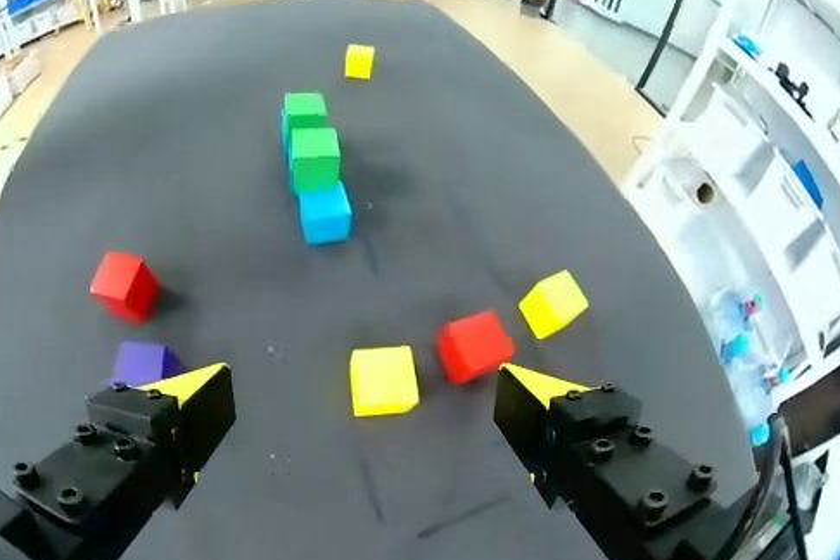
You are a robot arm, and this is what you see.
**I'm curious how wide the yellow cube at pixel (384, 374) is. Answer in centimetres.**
roughly 3.3 centimetres

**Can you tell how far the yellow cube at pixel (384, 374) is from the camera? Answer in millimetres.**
roughly 174 millimetres

